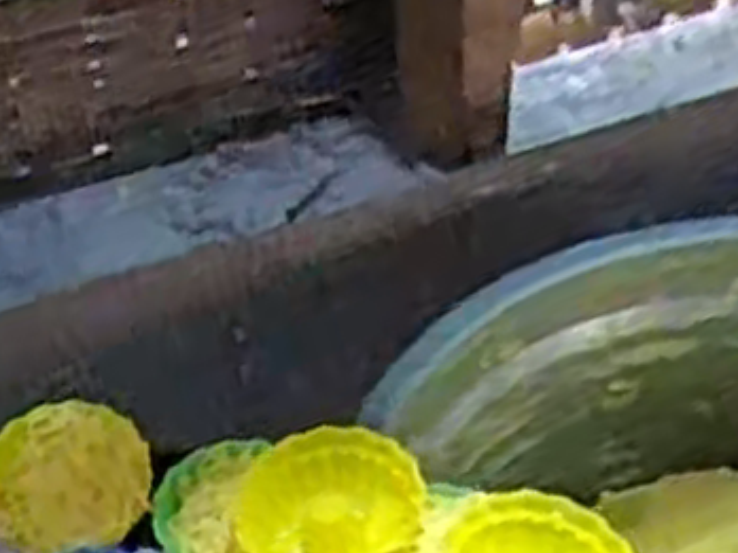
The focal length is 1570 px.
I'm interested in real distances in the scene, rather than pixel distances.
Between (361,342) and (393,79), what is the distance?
0.500 ft

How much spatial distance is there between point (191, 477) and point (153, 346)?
26.1cm

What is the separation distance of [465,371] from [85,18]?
270 mm

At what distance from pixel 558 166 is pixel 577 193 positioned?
0.72 inches

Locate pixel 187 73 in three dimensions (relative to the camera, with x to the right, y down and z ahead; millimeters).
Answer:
(-98, -110, 848)

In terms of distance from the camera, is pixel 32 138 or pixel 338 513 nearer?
pixel 338 513

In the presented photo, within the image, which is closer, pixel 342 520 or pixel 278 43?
pixel 342 520

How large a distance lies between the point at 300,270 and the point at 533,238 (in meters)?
0.12

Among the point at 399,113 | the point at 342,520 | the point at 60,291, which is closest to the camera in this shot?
the point at 342,520

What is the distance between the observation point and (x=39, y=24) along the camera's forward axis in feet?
2.56

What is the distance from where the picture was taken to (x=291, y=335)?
2.688ft

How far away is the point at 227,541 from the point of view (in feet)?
1.70

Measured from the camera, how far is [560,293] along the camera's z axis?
709 mm

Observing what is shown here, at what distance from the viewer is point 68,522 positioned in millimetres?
532

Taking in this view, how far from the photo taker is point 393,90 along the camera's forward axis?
2.873 feet

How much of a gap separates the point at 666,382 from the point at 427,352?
0.16m

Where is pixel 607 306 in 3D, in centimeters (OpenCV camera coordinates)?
(10.9, 1.4, 73.1)

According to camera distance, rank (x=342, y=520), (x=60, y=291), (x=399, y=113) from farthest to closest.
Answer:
(x=399, y=113)
(x=60, y=291)
(x=342, y=520)

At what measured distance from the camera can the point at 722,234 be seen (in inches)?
28.83

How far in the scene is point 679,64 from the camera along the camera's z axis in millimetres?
948

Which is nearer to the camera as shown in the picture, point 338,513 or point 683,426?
point 338,513

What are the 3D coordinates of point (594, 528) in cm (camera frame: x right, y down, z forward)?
(7.1, 8.0, 50.2)

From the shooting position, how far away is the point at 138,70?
833mm
